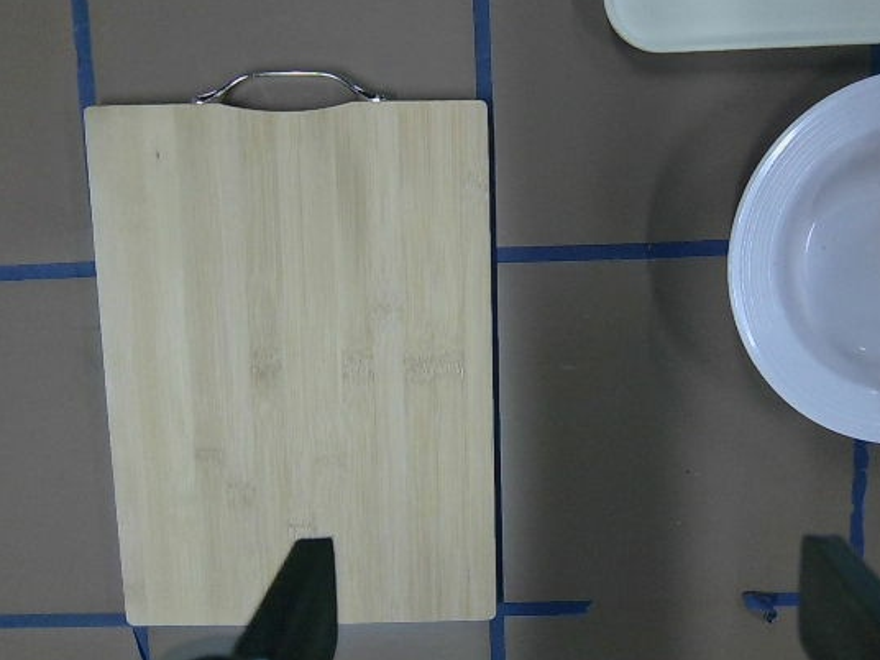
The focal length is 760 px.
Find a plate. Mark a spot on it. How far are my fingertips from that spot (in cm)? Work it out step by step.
Where the fingertips would meet: at (560, 556), depth ≈ 16.0 cm
Plate: at (875, 350), depth ≈ 47.8 cm
Ahead = object depth - fingertip depth = 47.8 - 16.0 = 31.8 cm
Right of the fingertips ≈ 22.2 cm
Down from the fingertips ≈ -1.6 cm
Distance = √(ahead² + right² + down²) = √(31.8² + 22.2² + (-1.6)²) = 38.8 cm
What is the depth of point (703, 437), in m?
0.49
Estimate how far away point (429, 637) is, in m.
0.51
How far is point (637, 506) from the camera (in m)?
0.50
